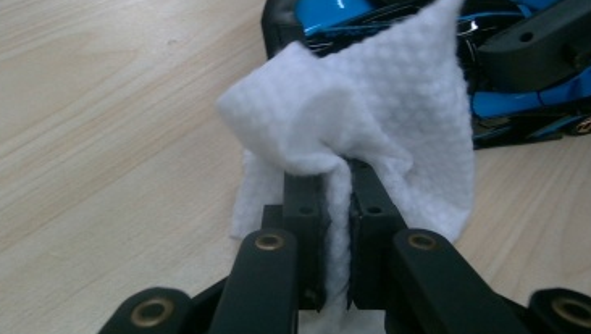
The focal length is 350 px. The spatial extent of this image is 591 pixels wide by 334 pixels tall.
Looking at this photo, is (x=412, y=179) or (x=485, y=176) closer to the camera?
(x=412, y=179)

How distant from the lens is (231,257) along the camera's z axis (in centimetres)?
10.4

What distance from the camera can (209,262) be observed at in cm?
10.3

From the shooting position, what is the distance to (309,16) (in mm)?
117

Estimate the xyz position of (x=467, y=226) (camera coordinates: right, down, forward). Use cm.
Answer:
(5.7, 2.0, 11.6)

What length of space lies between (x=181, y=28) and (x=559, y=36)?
0.437 ft

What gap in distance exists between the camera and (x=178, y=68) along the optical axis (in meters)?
0.14

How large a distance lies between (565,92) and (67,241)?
16.6 cm

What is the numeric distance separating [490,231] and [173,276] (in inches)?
3.98

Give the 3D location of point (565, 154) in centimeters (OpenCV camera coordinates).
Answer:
(10.3, -0.5, 13.4)

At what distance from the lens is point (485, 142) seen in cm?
12.7

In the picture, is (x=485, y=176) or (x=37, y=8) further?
(x=37, y=8)

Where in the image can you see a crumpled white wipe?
[370,108]

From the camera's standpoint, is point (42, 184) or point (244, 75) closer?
point (42, 184)

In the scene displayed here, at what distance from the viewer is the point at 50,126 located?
12.0 centimetres

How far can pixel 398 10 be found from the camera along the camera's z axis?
0.12 m

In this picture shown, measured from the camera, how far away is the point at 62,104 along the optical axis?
12.5 centimetres

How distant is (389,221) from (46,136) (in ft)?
0.39
